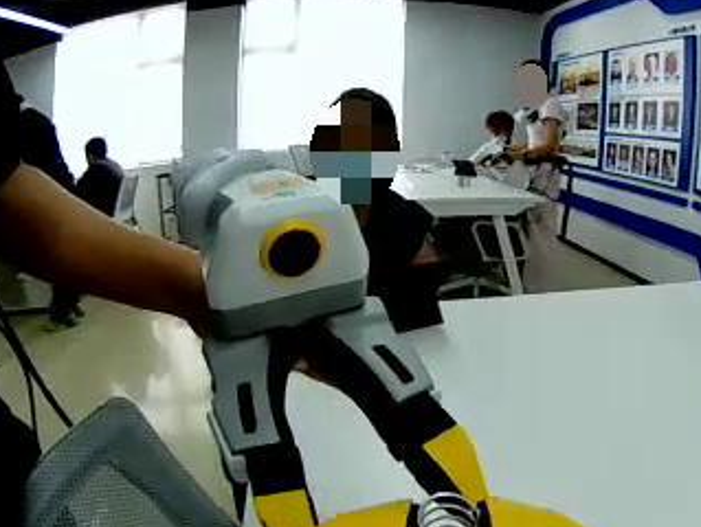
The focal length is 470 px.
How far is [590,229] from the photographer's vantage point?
12.218 ft

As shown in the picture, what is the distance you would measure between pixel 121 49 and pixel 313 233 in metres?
5.347

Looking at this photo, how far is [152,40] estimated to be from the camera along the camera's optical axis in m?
4.284

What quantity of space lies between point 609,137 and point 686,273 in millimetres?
1401

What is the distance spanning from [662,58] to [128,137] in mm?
4976

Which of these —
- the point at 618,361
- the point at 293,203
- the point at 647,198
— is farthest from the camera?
the point at 647,198

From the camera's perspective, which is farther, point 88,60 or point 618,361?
point 88,60

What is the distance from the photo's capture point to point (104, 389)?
207.6 centimetres

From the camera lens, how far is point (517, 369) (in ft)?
2.002

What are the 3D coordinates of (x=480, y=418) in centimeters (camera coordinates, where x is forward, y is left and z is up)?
(51.0, -14.9, -18.4)

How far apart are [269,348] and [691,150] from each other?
3.114 meters

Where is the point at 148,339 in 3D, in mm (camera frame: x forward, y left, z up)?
(2640, 1262, -440)

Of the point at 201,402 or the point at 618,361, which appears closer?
the point at 618,361

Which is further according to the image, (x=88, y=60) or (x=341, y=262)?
(x=88, y=60)

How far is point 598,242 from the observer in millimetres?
3580

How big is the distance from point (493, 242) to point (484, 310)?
1772mm

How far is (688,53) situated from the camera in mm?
2179

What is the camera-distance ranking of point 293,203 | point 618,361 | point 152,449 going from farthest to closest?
point 618,361
point 152,449
point 293,203

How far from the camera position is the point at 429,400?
19.2cm

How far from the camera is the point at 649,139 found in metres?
2.753

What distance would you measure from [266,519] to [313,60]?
484.5cm

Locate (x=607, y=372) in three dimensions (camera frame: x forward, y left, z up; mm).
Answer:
(572, -360, -156)

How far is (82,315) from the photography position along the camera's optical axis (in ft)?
10.062
